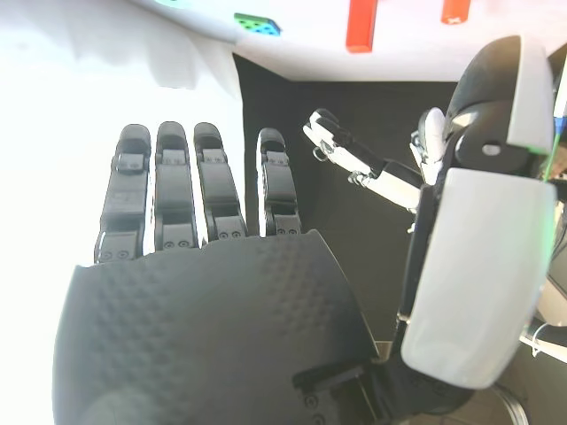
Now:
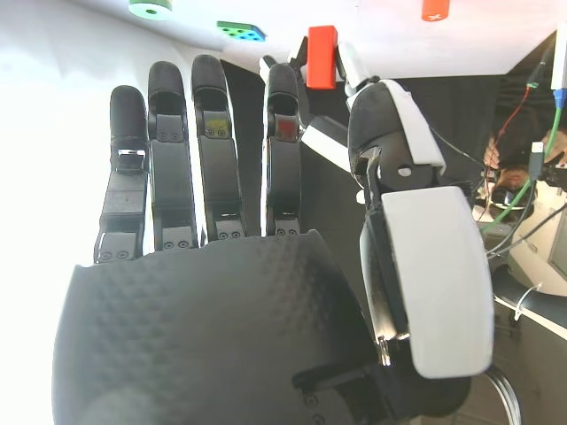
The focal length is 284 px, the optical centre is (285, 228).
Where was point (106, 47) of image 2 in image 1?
[122, 33]
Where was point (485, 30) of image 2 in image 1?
[501, 36]
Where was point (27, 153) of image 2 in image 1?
[38, 136]
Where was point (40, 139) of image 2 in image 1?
[52, 122]
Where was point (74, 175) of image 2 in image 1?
[85, 161]
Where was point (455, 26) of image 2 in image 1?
[472, 30]
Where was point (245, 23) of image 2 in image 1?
[262, 16]
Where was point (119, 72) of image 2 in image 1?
[133, 60]
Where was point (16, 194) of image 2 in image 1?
[26, 176]
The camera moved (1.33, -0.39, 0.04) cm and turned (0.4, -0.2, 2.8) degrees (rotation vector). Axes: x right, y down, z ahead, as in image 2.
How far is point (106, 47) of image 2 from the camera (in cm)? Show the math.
In image 1: (122, 33)
Lens distortion: too large to triangulate
Depth ≈ 43.1 cm
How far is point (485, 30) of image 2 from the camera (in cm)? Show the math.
In image 1: (501, 36)
Lens distortion: too large to triangulate
Depth ≈ 44.5 cm
